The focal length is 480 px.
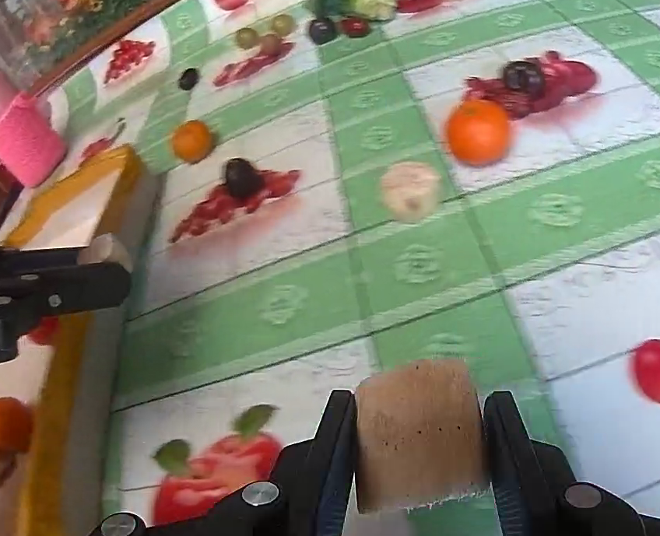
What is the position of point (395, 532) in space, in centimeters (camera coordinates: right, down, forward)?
(1.9, 9.0, 14.5)

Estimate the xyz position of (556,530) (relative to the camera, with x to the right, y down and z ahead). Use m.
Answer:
(0.034, 0.042, 0.062)

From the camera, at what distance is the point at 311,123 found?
0.317 metres

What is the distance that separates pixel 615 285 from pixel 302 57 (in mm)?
335

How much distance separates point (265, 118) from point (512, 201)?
0.683ft

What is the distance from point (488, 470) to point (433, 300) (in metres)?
0.108

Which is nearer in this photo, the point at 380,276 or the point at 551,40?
the point at 380,276

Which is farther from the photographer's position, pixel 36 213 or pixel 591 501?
pixel 36 213

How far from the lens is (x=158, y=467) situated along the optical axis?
19.9 centimetres

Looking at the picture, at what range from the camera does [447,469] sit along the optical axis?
0.089 metres

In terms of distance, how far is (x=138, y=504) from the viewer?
190mm

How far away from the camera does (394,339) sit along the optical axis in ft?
0.628

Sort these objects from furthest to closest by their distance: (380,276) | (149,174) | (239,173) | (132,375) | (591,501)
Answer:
(149,174) → (239,173) → (132,375) → (380,276) → (591,501)

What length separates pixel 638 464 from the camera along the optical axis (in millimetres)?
123

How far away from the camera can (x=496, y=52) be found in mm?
295

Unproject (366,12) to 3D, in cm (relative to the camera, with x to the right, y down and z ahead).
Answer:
(2.4, -22.5, 37.9)

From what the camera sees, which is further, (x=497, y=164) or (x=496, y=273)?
(x=497, y=164)

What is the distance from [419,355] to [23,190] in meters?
0.584

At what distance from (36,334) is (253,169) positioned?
0.604ft

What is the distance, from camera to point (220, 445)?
19.3cm

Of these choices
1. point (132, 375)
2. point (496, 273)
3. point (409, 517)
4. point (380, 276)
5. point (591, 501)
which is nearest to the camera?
point (591, 501)

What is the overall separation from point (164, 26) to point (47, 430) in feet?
1.828

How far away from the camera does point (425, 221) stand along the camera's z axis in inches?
8.86
